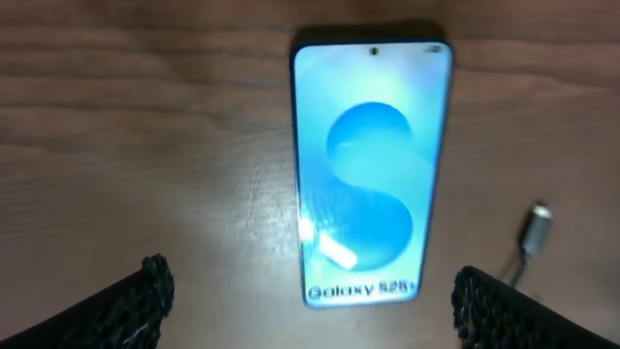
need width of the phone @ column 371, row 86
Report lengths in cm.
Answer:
Close to 7.3cm.
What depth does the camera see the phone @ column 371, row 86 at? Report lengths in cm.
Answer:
That's 14.5cm.
